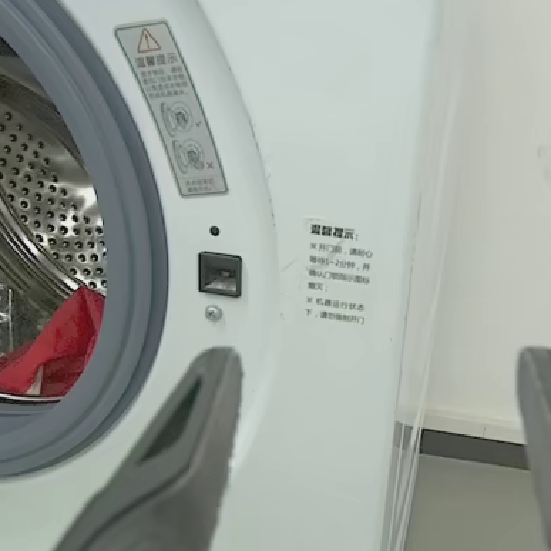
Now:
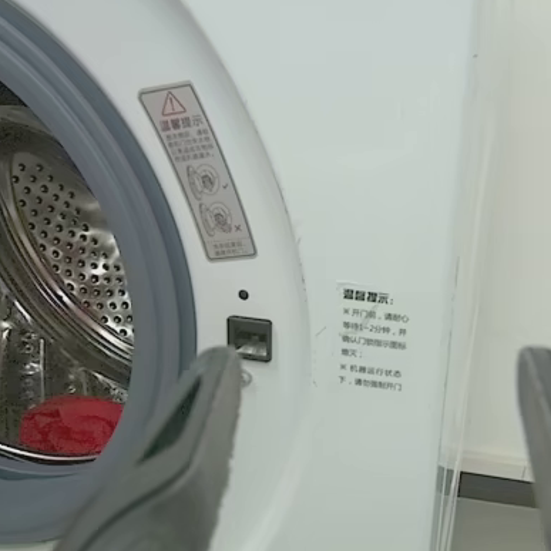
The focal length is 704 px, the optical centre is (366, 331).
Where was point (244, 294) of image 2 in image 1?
[215, 230]
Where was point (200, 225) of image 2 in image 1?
[172, 162]
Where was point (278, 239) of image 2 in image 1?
[249, 177]
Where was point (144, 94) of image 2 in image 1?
[120, 30]
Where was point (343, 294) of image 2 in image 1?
[311, 229]
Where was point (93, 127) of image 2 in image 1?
[69, 62]
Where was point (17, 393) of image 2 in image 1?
out of view
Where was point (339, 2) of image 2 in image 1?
out of view
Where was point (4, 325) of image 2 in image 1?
out of view
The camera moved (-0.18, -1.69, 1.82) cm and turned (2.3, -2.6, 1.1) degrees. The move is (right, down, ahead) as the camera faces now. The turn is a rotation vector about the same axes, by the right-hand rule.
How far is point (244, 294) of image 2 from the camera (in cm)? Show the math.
Same point in image 1: (215, 230)
Lens distortion: small
Corrected for the turn = (215, 230) rotated by (-2.3, 2.6, -1.1) degrees = (247, 262)
Disparity in y = 262 - 294 = -32 px
Pixels from centre = 262 - 331 = -69 px
Depth = (focal length · move down - pixels from centre · move ahead) / disparity = (704 · (-1.69) - (-69) · 1.82) / (-32) = (-1189.76 - (-125.58)) / (-32) = -1064.18 / (-32) = 33.3 cm
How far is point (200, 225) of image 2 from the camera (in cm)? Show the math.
Same point in image 1: (172, 162)
Lens distortion: small
Corrected for the turn = (172, 162) rotated by (-2.3, 2.6, -1.1) degrees = (205, 197)
Disparity in y = 197 - 225 = -28 px
Pixels from centre = 197 - 331 = -134 px
Depth = (focal length · move down - pixels from centre · move ahead) / disparity = (704 · (-1.69) - (-134) · 1.82) / (-28) = (-1189.76 - (-243.88)) / (-28) = -945.88 / (-28) = 33.8 cm
